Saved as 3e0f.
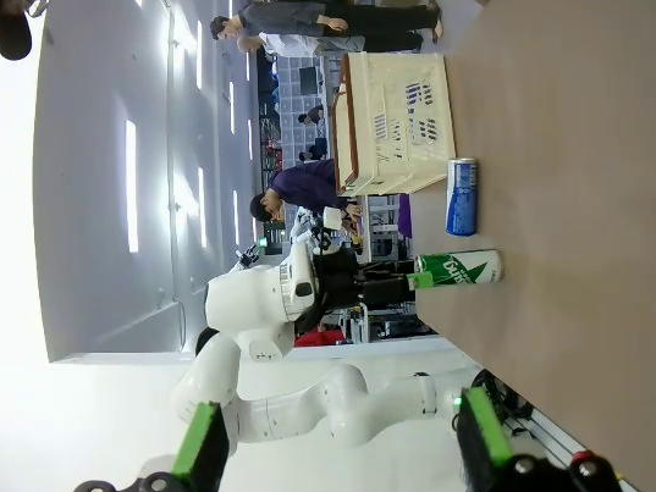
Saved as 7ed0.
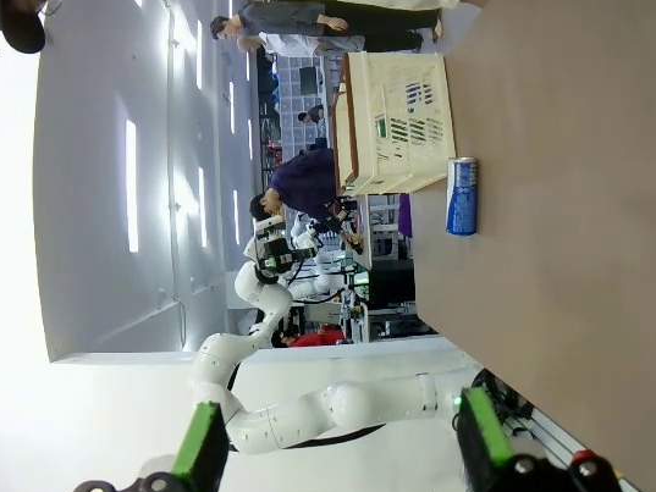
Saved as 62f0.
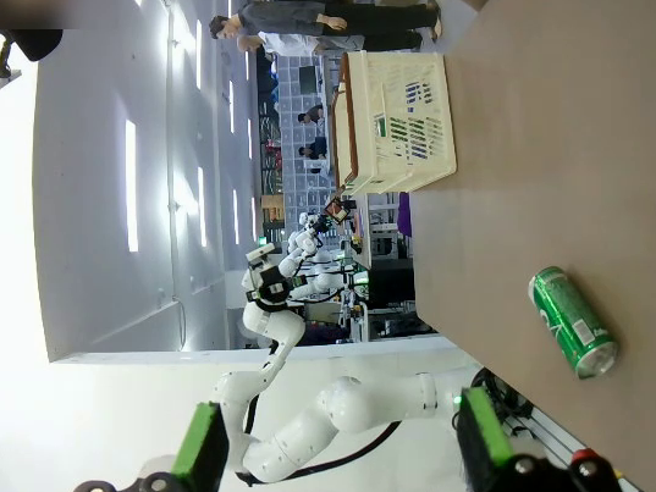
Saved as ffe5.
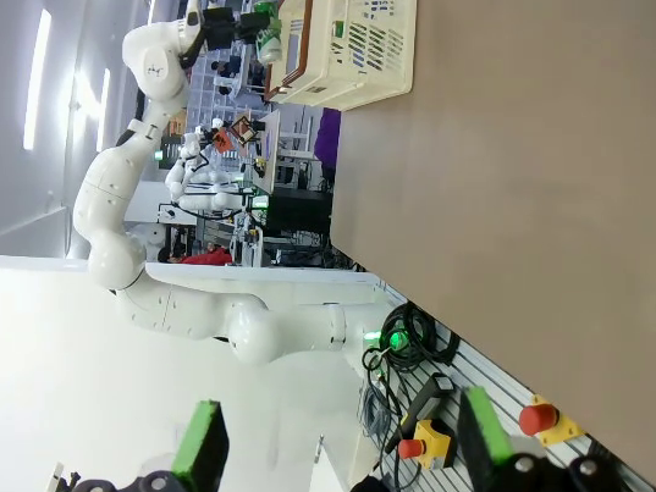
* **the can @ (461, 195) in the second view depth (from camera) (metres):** 0.73
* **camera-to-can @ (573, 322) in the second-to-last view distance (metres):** 0.40
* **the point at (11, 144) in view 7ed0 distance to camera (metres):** 1.80
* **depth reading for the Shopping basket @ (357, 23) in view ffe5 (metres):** 0.70
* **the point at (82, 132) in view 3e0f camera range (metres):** 2.35
